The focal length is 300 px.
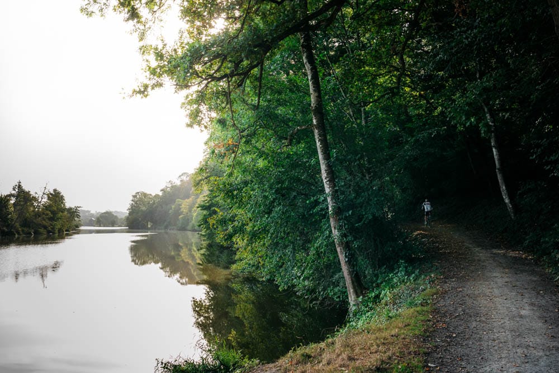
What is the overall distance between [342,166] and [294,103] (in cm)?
323

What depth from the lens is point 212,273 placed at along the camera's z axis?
22.0 m

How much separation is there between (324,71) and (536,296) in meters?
10.9

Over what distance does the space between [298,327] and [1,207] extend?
242 ft

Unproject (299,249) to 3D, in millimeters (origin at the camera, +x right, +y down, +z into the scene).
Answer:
(803, 2532, 12227)

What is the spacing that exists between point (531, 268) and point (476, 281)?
2121mm

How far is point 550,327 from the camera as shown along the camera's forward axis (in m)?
5.24

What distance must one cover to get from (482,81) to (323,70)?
6114 mm

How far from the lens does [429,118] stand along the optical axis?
1509 cm

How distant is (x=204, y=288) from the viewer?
1777 cm

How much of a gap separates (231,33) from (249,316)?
1066 centimetres

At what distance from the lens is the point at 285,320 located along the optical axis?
11844mm

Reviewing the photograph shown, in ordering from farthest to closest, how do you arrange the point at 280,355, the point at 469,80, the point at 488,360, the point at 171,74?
1. the point at 469,80
2. the point at 280,355
3. the point at 171,74
4. the point at 488,360

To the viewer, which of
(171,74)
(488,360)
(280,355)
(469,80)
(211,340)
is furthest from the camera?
(469,80)

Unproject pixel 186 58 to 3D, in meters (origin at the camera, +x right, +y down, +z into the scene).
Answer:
(-1.99, -2.73, 6.47)

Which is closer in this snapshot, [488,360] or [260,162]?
[488,360]

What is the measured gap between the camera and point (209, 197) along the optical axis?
14773 millimetres

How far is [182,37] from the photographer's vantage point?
25.5ft

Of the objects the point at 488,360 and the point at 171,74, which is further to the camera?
the point at 171,74

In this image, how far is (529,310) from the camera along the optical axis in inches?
236

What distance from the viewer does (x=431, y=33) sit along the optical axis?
33.1 ft

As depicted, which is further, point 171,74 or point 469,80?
point 469,80

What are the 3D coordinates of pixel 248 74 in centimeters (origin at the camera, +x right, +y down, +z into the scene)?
(-78, -282, 762)
